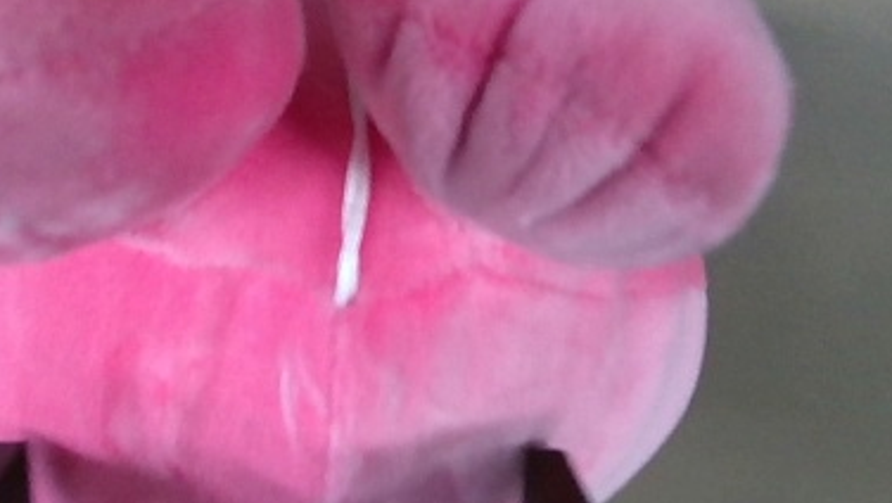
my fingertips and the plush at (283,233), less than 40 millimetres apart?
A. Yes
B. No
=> B. No
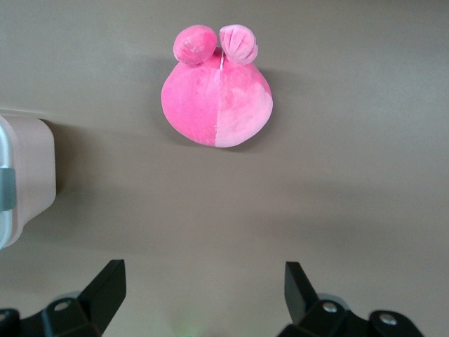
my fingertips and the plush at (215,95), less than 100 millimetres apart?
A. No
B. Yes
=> A. No
